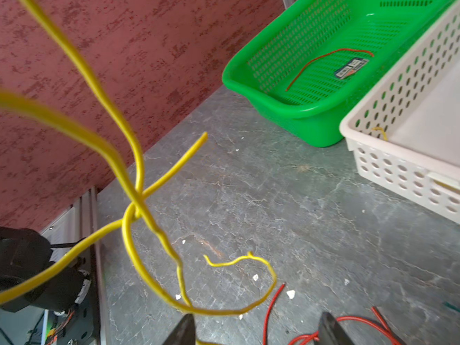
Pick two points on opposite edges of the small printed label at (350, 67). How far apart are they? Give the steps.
Physical size ≈ 5.7 cm
Opposite edges: (337, 78), (363, 58)
Size in pixels = √((363 - 337)² + (78 - 58)²) = 33 px
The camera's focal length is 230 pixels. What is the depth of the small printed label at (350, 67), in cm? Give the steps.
Depth = focal length · physical size / size in pixels = 230 · 5.7 / 33 = 39.7 cm
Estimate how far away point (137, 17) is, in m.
0.509
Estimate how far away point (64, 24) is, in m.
0.455
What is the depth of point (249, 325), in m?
0.258
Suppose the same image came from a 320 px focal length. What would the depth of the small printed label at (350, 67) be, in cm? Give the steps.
Depth = focal length · physical size / size in pixels = 320 · 5.7 / 33 = 55.3 cm
